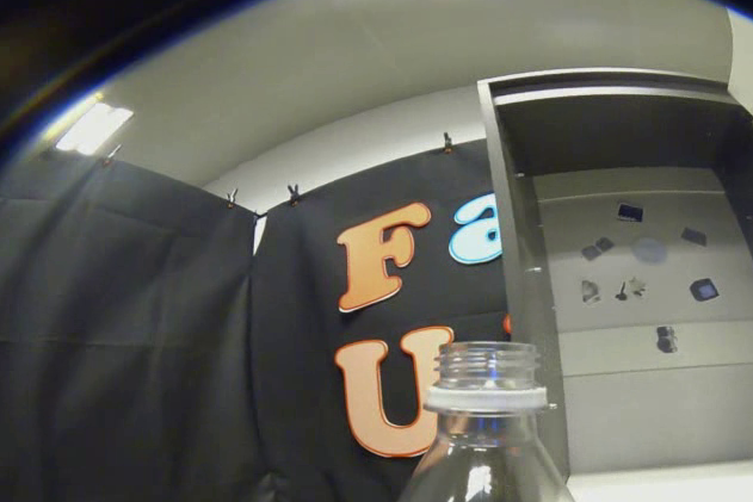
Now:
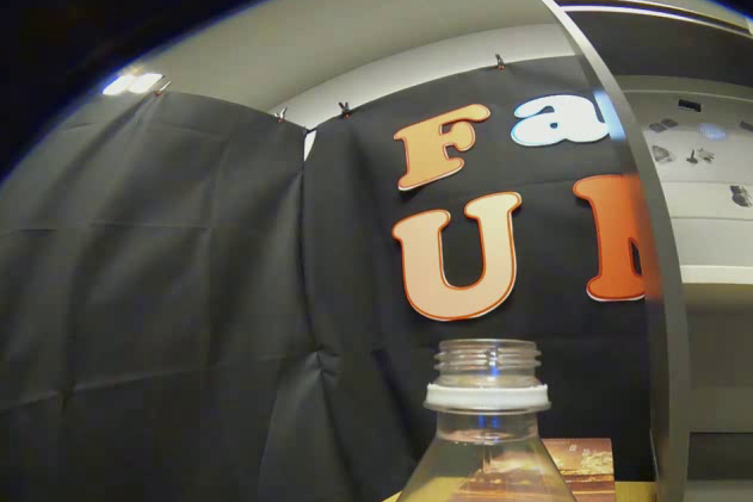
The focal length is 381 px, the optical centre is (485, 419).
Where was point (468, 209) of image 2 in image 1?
[404, 342]
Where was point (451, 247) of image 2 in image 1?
[389, 383]
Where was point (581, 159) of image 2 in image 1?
[512, 284]
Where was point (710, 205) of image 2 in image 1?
[632, 356]
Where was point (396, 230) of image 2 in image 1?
[339, 357]
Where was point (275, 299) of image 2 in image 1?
[227, 421]
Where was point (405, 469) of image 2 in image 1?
out of view
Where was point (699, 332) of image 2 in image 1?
hidden
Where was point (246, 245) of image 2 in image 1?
[197, 364]
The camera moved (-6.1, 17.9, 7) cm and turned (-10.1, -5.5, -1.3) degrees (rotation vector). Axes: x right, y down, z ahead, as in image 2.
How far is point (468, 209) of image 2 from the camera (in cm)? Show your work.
Same point in image 1: (404, 342)
Lens distortion: too large to triangulate
Estimated depth ≈ 71.1 cm
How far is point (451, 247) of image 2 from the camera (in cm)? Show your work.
Same point in image 1: (389, 383)
Lens distortion: too large to triangulate
Estimated depth ≈ 75.4 cm
